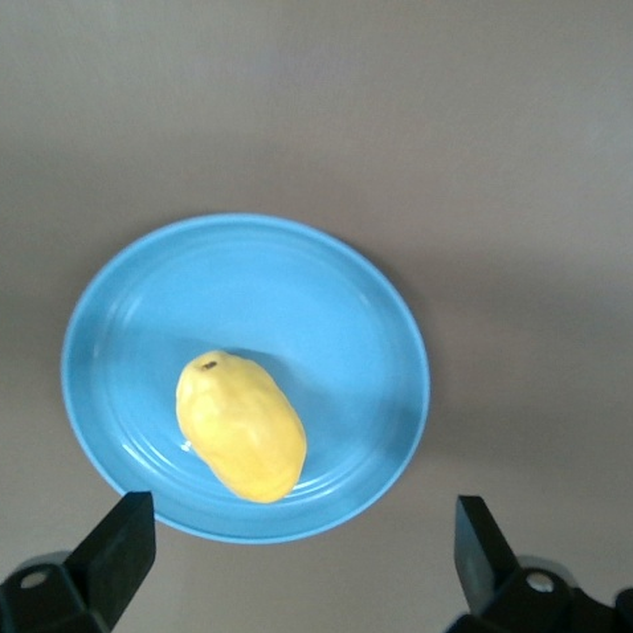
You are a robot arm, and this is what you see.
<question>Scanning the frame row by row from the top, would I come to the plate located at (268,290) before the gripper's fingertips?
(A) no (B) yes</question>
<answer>B</answer>
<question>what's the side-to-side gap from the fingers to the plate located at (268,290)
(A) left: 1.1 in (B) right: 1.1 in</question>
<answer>A</answer>
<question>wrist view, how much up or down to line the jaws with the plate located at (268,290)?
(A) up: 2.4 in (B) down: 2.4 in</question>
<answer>A</answer>
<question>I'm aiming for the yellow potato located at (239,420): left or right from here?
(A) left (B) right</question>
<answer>A</answer>
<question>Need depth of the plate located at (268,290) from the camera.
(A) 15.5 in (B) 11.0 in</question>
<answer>B</answer>
